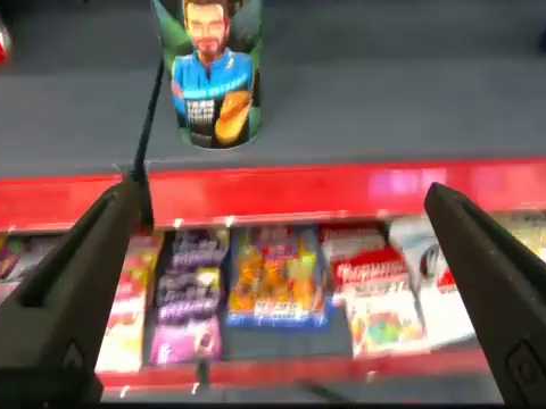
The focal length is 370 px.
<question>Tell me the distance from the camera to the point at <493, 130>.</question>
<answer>29.4 centimeters</answer>
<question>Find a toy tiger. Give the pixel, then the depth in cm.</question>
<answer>toy tiger not found</answer>
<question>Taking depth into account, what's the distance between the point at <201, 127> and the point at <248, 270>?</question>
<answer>40.3 centimeters</answer>
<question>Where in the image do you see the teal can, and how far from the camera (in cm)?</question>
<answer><212, 68>, 22.3 centimeters</answer>
